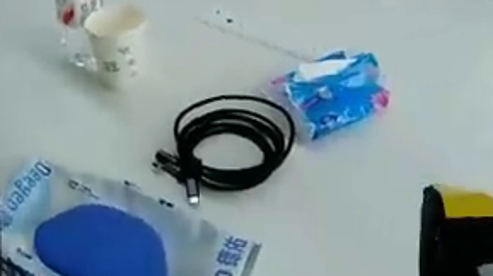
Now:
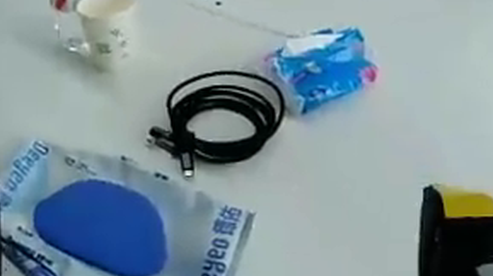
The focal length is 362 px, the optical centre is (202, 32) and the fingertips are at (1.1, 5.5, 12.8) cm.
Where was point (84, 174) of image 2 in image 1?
[87, 198]
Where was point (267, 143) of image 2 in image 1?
[275, 171]
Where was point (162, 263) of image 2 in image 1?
out of view
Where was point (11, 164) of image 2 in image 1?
[12, 184]
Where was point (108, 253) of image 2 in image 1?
out of view
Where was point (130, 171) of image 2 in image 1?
[134, 196]
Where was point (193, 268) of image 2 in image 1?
out of view
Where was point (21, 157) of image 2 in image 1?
[22, 177]
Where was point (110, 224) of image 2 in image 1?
[111, 250]
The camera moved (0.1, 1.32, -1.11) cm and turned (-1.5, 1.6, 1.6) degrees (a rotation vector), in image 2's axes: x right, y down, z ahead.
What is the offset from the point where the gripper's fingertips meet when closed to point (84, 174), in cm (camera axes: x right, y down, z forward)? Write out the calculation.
Same point in image 1: (87, 198)
Lens distortion: too large to triangulate
Estimated depth ~ 29.5 cm
Right of the camera ~ -10.6 cm
Down from the camera ~ 12.8 cm
From the fingertips = (right, down, depth) - fingertips = (-10.6, 12.8, 29.5) - (1.1, 5.5, 12.8) = (-11.7, 7.3, 16.7) cm
Would the fingertips close on that exact spot? no
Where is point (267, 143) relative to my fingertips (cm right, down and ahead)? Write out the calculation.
Same point in image 1: (275, 171)
Lens distortion: too large to triangulate
Estimated depth ~ 34.7 cm
Right of the camera ~ 6.5 cm
Down from the camera ~ 11.1 cm
From the fingertips = (right, down, depth) - fingertips = (6.5, 11.1, 34.7) - (1.1, 5.5, 12.8) = (5.4, 5.6, 21.9) cm
Would the fingertips close on that exact spot? no
